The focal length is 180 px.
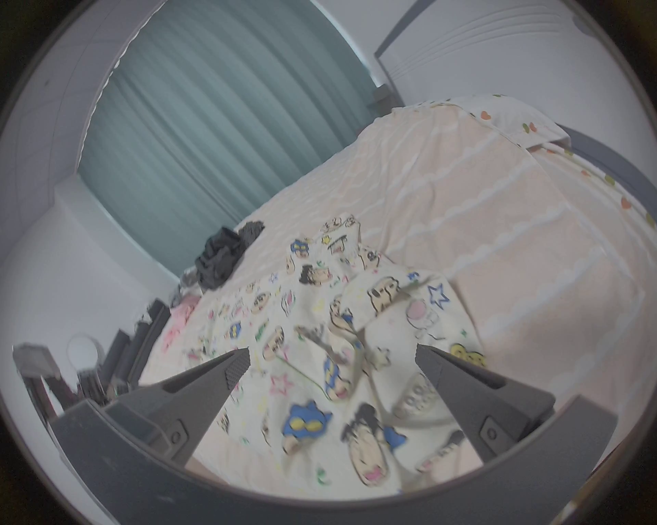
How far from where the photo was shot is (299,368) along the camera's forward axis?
0.186 meters

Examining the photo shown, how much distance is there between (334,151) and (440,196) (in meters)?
1.375

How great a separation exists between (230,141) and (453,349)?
178.2 cm

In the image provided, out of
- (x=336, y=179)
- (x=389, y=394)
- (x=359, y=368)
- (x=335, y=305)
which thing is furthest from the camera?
(x=336, y=179)

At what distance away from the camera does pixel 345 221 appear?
0.362 meters

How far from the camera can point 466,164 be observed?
20.6 centimetres

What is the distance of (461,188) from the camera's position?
0.686 feet

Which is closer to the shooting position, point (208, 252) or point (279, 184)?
point (208, 252)

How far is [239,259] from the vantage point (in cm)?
69.0

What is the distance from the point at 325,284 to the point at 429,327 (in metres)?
0.171

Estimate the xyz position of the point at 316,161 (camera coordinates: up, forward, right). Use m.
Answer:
(0.854, 1.371, -0.098)

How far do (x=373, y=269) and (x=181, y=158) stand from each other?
1.979 m

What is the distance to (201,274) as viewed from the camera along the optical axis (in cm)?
60.4

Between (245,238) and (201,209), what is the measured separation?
1338 millimetres

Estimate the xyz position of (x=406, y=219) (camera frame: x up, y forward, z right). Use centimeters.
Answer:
(6.4, 24.8, 11.7)

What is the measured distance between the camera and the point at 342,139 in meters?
1.286

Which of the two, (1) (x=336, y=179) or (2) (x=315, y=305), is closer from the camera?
(2) (x=315, y=305)

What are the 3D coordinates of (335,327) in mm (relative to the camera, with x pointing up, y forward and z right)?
(-78, 205, 9)

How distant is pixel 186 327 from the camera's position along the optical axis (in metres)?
0.588

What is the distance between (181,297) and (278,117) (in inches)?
54.98

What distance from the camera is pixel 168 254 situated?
1.848m

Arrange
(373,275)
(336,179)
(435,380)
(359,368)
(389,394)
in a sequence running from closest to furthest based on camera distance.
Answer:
1. (435,380)
2. (389,394)
3. (359,368)
4. (373,275)
5. (336,179)

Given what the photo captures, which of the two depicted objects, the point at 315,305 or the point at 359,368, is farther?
the point at 315,305
